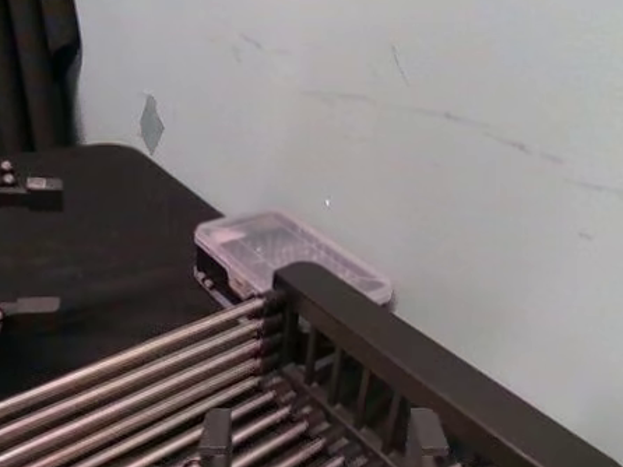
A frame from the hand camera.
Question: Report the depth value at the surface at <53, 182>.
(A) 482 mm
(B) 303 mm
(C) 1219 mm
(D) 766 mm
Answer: B

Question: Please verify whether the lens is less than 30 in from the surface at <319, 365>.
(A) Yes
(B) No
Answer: A

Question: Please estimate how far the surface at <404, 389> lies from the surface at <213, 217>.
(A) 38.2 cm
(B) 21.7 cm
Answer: A

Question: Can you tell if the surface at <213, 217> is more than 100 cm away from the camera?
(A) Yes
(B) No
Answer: B

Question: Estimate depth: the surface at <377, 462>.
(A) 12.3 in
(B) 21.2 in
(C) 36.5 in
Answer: A

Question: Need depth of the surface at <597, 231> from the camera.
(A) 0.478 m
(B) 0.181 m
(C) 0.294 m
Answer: C

